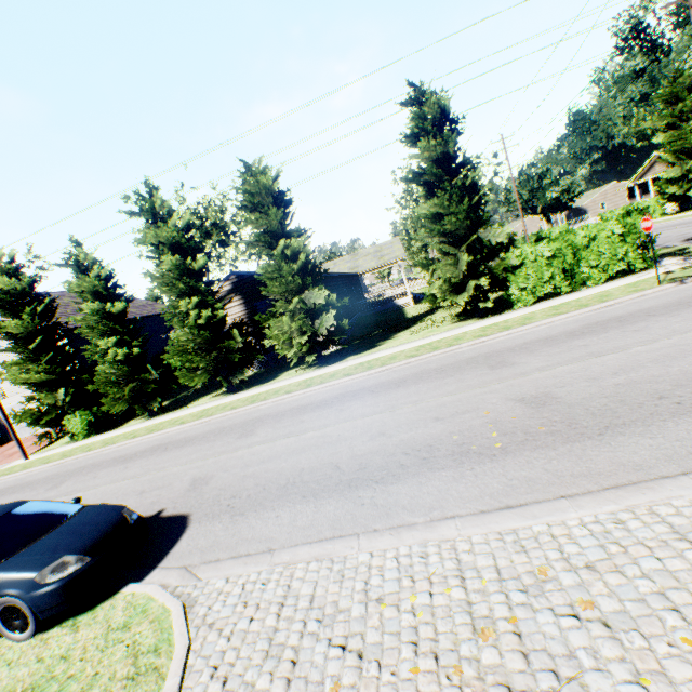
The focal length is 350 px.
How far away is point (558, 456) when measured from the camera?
5074 millimetres

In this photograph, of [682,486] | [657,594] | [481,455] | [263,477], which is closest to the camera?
[657,594]

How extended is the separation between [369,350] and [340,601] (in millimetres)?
14515

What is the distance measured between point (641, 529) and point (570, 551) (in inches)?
29.7

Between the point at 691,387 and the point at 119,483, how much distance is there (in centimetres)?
1398

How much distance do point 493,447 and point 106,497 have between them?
34.1ft

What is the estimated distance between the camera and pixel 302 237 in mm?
16875

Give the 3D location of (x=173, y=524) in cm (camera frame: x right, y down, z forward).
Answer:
(-347, 360, 696)

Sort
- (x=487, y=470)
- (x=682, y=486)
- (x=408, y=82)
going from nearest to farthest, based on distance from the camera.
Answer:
(x=682, y=486) < (x=487, y=470) < (x=408, y=82)

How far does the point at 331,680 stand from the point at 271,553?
2.23 metres

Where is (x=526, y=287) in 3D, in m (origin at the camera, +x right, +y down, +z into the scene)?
(7.95, -2.60, 15.27)

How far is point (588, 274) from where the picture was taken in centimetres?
1581

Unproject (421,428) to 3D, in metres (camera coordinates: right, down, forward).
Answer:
(1.61, 1.77, 7.42)

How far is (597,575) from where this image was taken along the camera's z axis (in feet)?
10.6

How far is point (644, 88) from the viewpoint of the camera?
215 ft

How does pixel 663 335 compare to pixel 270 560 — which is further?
pixel 663 335

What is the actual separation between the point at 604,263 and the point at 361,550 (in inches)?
620

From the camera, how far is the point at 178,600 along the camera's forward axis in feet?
15.3

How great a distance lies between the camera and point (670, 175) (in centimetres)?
3158

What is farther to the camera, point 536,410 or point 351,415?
point 351,415

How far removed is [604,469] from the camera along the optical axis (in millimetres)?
4523

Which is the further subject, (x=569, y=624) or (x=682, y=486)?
(x=682, y=486)

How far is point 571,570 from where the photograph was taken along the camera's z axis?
335 cm
